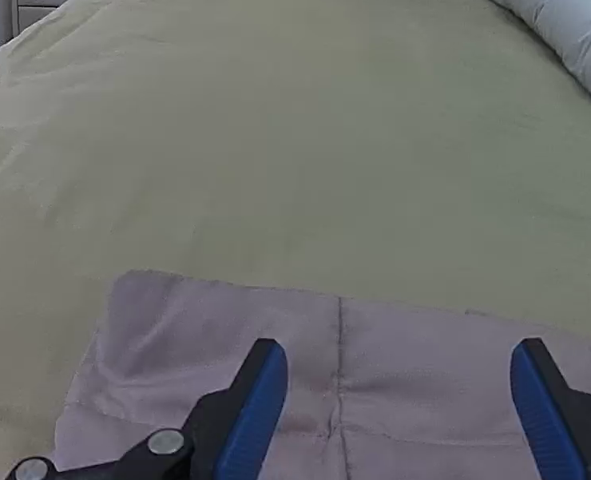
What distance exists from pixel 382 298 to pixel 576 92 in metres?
0.681

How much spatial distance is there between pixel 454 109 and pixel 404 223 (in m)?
0.269

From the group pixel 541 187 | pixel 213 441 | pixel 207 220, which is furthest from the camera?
pixel 541 187

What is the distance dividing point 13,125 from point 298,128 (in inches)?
11.84

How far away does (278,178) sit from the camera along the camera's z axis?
431 millimetres

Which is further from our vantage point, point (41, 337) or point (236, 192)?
point (236, 192)

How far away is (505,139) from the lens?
0.557 metres

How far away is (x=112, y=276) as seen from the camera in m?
0.324

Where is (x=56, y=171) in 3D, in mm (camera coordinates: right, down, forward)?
(-213, -56, 394)

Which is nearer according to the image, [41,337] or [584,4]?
[41,337]

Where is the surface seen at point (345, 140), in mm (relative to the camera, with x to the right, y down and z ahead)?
(50, -101, 494)

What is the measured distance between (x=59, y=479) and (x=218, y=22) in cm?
72.1

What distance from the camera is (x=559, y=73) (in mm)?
822

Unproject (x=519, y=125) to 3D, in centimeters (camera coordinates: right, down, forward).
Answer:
(29.6, -15.3, 59.4)

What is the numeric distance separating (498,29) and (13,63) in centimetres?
96.9

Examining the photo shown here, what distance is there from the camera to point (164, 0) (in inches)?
29.21

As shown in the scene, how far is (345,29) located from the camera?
75.8 centimetres

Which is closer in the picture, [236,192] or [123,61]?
[236,192]

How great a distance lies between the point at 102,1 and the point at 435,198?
0.654 meters

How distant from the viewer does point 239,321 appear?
0.773 ft

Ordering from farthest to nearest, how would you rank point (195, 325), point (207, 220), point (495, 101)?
point (495, 101) → point (207, 220) → point (195, 325)

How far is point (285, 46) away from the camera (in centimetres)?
66.0

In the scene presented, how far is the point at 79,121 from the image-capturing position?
1.478 ft
